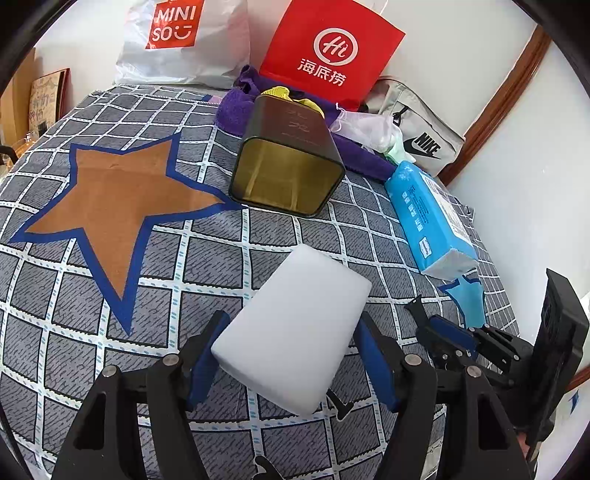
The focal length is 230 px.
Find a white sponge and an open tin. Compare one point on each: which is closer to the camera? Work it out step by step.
White sponge: pixel (295, 332), depth ~ 9.4 cm
Open tin: pixel (288, 163), depth ~ 15.2 cm
Depths: 9.4 < 15.2
Closer to the camera: white sponge
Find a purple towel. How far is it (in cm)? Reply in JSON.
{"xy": [236, 111], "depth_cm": 21.4}
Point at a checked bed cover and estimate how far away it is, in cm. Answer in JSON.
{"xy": [221, 259], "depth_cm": 14.2}
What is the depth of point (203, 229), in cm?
14.9
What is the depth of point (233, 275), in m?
0.139
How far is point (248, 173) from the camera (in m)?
0.158
